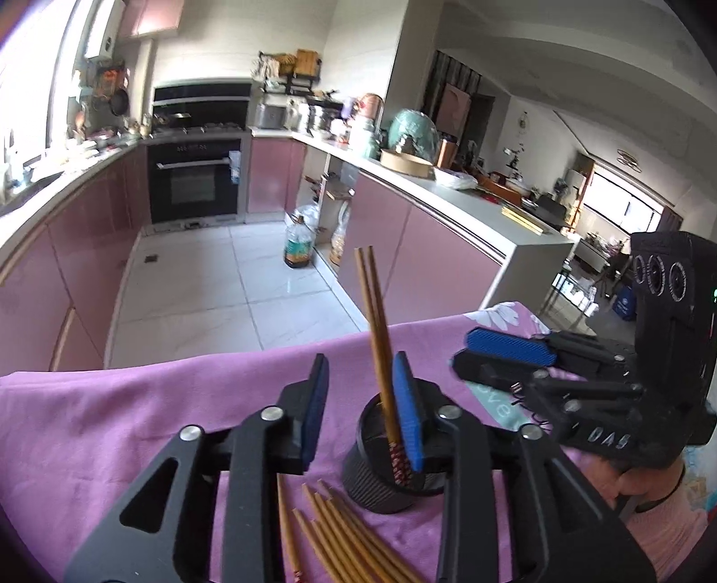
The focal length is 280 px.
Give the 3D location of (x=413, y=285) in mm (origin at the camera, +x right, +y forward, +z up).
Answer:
(193, 965, 22)

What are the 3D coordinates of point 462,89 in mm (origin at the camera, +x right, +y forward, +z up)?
(1329, 2676, 2588)

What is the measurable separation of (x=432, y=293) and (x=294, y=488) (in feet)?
2.526

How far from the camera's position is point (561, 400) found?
0.113 metres

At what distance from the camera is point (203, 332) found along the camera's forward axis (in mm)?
1181

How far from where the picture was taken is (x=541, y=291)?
857 millimetres

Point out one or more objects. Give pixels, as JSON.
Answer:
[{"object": "purple cloth", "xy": [133, 404]}, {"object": "black mesh cup", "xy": [381, 494]}]

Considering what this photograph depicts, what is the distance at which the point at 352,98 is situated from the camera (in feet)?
4.803

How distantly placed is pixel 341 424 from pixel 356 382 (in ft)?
0.176

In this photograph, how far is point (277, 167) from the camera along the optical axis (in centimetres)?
192.8

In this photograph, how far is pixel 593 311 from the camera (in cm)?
266.0

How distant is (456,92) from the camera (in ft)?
8.715

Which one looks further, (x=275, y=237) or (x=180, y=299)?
(x=275, y=237)

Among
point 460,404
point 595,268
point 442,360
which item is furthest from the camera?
point 595,268

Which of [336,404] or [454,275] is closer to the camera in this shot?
[336,404]

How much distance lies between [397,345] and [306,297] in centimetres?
124.4

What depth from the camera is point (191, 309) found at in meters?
1.274

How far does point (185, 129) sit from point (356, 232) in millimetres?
1591
